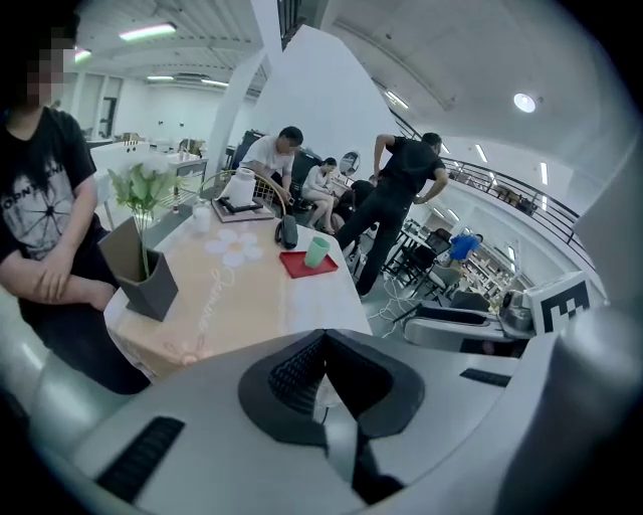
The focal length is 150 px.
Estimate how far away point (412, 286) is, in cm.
243.0
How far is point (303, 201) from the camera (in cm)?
258.4
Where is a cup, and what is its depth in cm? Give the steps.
Location: (316, 251)
Edges: (311, 267), (323, 238)
Apparent size = √((323 − 311)² + (267 − 238)²) = 31 px
Real size ≈ 10.3 cm
Depth = focal length × real size ÷ apparent size = 150 × 10.3 ÷ 31 = 49.8 cm
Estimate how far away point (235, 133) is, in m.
2.065
